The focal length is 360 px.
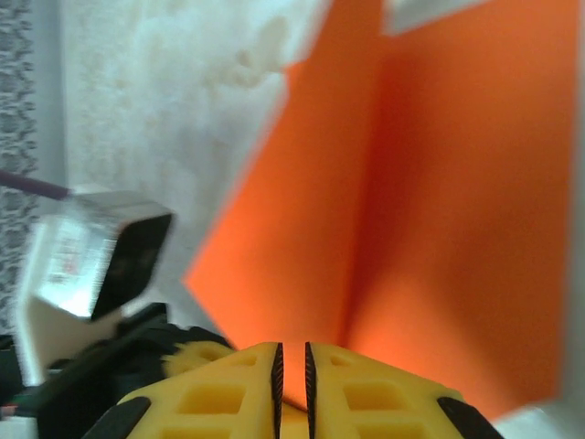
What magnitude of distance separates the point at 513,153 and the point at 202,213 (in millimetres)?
169

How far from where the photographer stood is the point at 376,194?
0.393 feet

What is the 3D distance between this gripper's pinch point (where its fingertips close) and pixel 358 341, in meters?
0.04

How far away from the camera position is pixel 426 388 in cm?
6.6

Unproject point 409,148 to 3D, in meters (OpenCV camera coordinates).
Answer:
(0.036, -0.023, 0.110)

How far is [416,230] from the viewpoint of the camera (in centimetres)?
11.0

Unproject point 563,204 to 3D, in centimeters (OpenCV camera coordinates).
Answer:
(6.2, -0.4, 8.2)

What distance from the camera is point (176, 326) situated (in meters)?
0.17

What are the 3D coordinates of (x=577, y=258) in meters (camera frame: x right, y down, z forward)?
(0.064, 0.008, 0.081)

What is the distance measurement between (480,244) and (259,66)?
0.410ft

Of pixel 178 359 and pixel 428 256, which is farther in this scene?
pixel 178 359

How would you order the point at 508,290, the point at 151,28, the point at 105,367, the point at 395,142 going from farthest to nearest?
the point at 151,28
the point at 105,367
the point at 395,142
the point at 508,290

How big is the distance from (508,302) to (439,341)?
0.079 feet

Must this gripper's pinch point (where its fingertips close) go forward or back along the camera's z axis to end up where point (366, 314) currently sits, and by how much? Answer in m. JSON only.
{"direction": "forward", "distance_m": 0.031}

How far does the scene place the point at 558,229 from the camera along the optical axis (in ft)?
0.27

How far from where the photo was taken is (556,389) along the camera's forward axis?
85 millimetres

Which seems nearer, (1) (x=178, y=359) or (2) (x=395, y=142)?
(2) (x=395, y=142)

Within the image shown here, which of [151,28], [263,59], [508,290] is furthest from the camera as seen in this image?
[151,28]

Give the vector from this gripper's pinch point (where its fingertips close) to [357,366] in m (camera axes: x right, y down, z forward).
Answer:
(0.013, -0.005, -0.018)

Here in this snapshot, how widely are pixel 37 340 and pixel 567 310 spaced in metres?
0.17

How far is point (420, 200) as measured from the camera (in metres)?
0.11

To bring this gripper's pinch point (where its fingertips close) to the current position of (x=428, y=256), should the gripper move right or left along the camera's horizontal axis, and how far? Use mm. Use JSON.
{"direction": "right", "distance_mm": 40}

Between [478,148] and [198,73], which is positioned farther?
[198,73]

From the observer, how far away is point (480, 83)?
94mm

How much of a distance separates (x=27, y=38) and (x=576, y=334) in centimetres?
72.6

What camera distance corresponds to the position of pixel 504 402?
93 mm

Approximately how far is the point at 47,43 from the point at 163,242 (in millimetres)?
589
